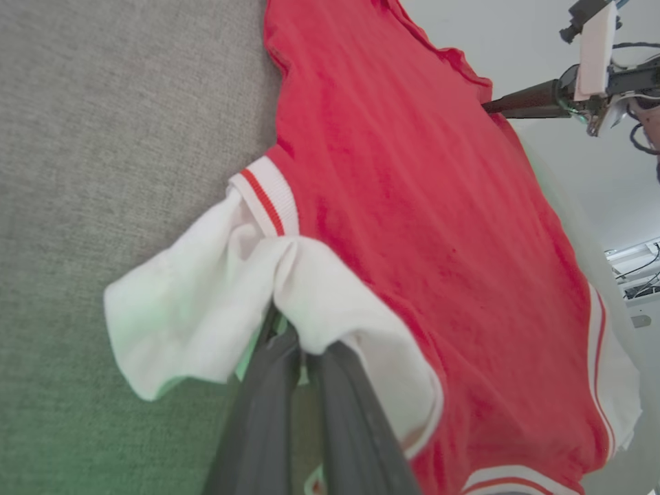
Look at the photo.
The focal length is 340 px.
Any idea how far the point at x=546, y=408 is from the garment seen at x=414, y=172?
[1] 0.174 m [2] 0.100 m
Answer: 1
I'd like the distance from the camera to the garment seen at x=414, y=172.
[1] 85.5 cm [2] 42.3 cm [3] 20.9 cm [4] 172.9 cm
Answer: 3
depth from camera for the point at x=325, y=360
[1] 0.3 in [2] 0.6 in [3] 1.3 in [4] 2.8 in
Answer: 4
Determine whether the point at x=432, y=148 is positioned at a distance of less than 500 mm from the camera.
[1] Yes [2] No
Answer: 1
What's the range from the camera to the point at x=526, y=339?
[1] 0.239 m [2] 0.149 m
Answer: 1
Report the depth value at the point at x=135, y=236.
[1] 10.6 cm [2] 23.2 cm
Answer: 1
